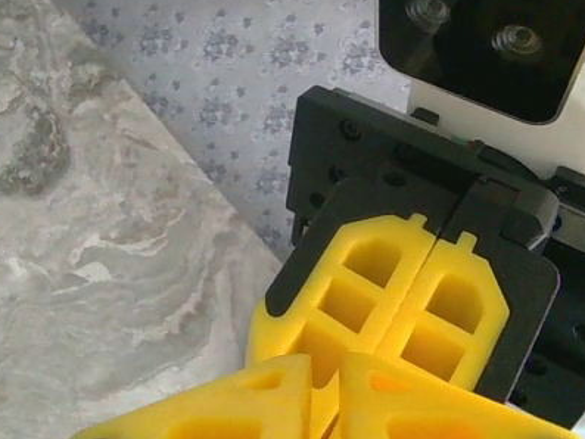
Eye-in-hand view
What's the camera's distance to the surface at (x=30, y=137), in centimeters?
Answer: 53.3
depth of the surface at (x=209, y=324)
I need it in centimeters.
Answer: 60.4
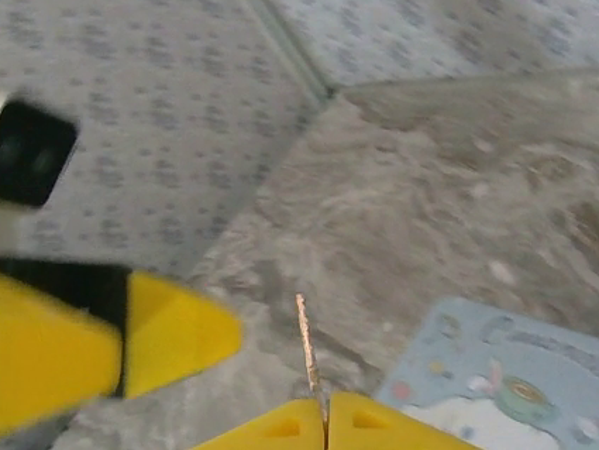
What's the camera's distance to the surface at (x=462, y=203), in centimeters?
Answer: 55.8
depth of the surface at (x=127, y=33)
I need it in centimeters.
Answer: 74.9
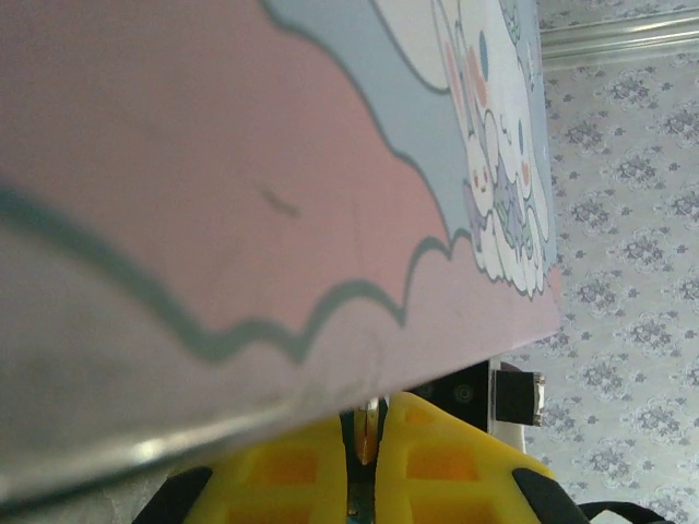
What's the camera's distance to the surface at (x=593, y=252), in centimeters?
Answer: 59.7
depth of the surface at (x=666, y=181)
I need it in centimeters.
Answer: 58.6
